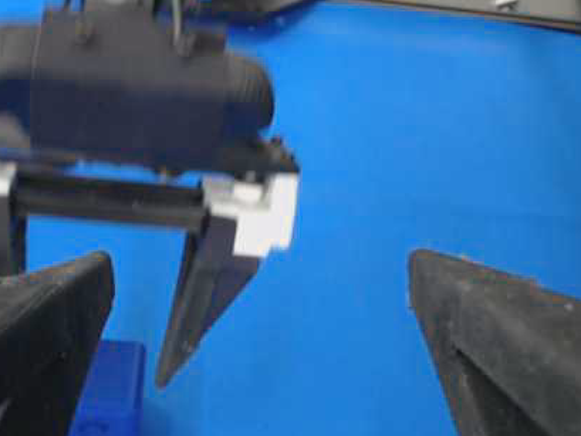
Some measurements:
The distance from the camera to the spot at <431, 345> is 14.7 cm.
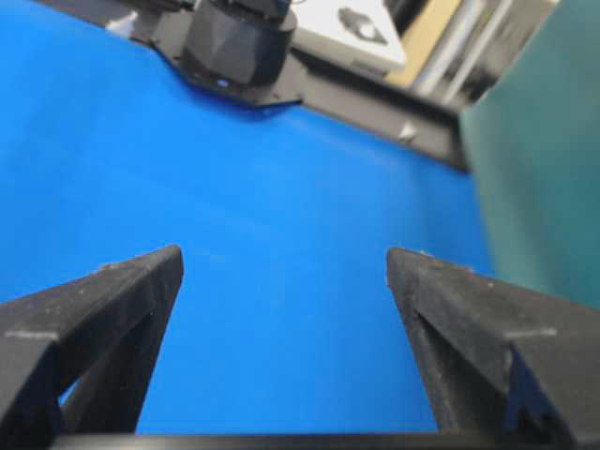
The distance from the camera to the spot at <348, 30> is 113.0 cm.
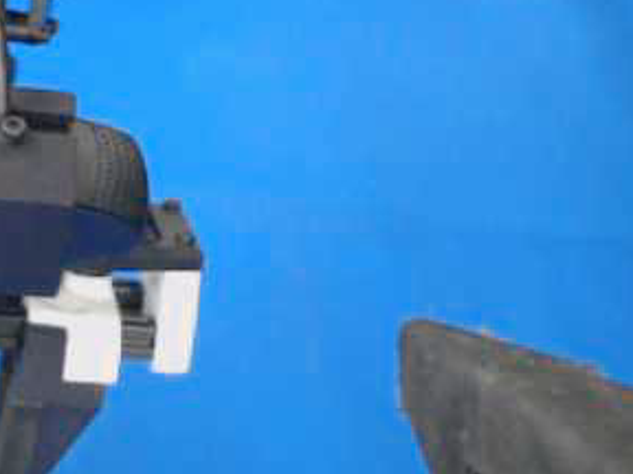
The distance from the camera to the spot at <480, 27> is 70.3 cm.
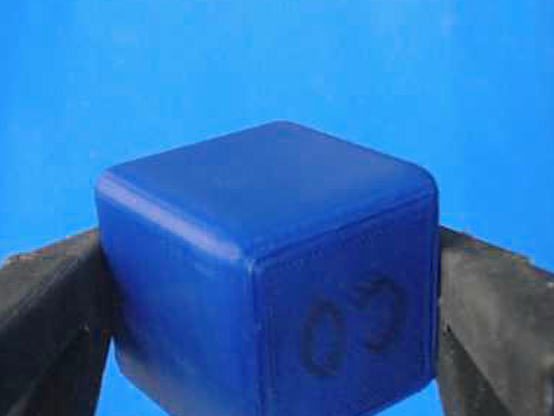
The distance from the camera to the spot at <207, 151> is 14.8 cm.
